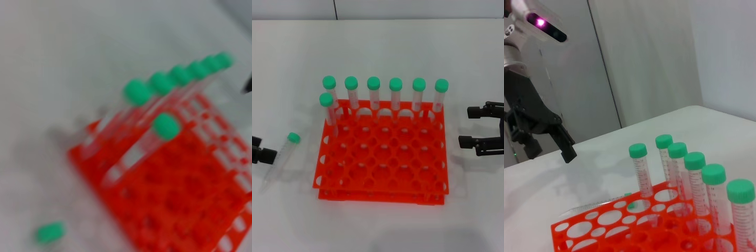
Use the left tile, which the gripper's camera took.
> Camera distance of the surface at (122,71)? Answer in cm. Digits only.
45.1
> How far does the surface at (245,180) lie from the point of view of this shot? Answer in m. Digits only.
0.409
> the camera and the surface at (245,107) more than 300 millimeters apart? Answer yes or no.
yes
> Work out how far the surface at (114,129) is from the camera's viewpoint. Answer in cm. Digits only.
27.9
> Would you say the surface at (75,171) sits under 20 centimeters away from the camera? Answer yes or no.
no
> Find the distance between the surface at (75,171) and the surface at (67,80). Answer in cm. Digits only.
12.0
